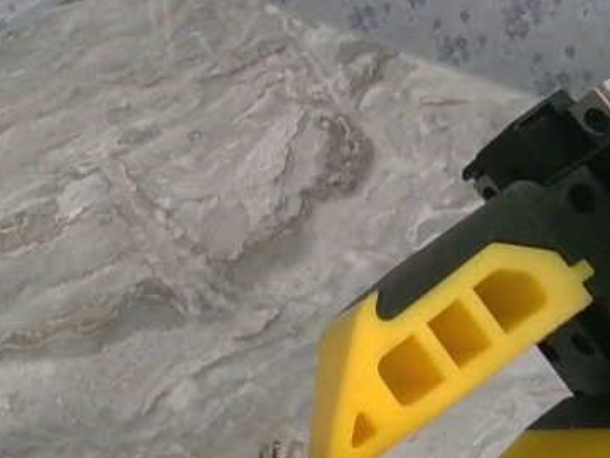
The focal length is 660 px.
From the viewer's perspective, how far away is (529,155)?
15.8 centimetres

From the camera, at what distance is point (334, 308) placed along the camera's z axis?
0.479 metres

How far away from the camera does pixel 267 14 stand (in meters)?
0.749

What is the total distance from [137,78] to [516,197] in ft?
1.897

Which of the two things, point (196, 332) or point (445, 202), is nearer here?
point (196, 332)

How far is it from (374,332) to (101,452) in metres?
0.320

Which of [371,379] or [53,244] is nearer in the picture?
[371,379]

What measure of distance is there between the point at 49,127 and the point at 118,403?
0.966ft

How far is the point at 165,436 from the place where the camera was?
0.400 meters

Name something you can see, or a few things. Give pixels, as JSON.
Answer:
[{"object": "thin wire keyring", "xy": [270, 457]}]

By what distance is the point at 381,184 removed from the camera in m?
0.572

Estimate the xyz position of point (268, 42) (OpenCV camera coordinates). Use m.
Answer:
(-0.039, -0.196, 0.709)

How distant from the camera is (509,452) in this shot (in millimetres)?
164

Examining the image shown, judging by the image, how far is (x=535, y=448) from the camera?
6.20 inches

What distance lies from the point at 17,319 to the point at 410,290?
1.296 feet

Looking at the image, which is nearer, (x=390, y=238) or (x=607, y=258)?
(x=607, y=258)

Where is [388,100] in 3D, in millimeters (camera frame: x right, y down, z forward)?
(79, -124, 654)

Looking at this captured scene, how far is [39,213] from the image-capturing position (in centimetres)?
51.9
